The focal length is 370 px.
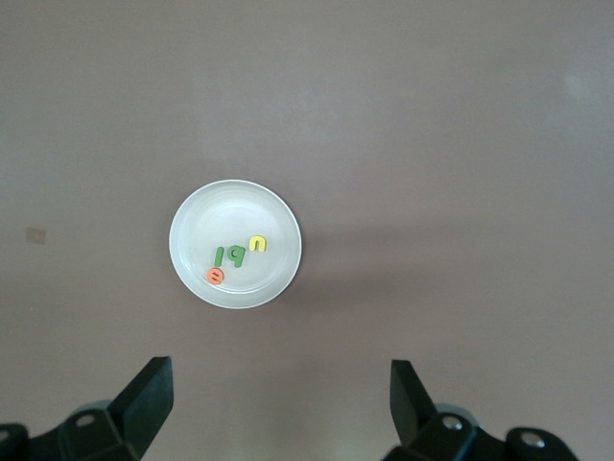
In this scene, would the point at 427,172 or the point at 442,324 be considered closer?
the point at 427,172

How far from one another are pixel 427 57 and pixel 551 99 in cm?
19.5

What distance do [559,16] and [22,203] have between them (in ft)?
2.77

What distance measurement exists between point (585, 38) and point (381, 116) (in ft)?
1.01

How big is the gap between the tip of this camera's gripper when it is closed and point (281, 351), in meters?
0.47

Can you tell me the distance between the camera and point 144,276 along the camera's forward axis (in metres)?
0.59

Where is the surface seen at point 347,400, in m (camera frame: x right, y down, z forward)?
(0.065, 0.285, 0.625)

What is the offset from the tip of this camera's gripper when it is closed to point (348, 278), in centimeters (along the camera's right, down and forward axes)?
(7.3, 1.3, 42.5)

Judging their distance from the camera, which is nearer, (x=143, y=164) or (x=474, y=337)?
(x=143, y=164)

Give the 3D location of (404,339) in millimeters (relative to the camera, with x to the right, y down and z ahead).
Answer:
(155, 176, 605)

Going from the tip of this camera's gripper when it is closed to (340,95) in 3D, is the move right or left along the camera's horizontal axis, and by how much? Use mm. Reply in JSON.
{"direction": "right", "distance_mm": 56}

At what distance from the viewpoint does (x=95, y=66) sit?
536 mm

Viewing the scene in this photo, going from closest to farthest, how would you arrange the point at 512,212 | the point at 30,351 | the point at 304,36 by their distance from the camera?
the point at 304,36, the point at 512,212, the point at 30,351

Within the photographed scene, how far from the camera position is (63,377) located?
0.62 meters

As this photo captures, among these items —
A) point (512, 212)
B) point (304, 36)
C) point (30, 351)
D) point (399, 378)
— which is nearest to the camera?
point (399, 378)

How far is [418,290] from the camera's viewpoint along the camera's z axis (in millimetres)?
592

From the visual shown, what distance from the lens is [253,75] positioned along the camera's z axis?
538 mm

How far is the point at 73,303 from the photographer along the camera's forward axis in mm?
599

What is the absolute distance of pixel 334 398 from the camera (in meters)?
0.62

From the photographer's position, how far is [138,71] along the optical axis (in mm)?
537

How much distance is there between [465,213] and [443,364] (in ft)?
0.83

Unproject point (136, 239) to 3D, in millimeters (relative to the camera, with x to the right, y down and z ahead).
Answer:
(-271, 12, 580)

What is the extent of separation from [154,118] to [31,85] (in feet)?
0.61

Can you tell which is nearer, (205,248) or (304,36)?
(304,36)

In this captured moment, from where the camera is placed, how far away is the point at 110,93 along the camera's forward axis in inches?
21.35

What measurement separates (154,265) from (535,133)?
2.030 feet

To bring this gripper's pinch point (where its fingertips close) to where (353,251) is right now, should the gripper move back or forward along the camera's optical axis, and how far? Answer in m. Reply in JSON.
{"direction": "forward", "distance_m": 0.418}
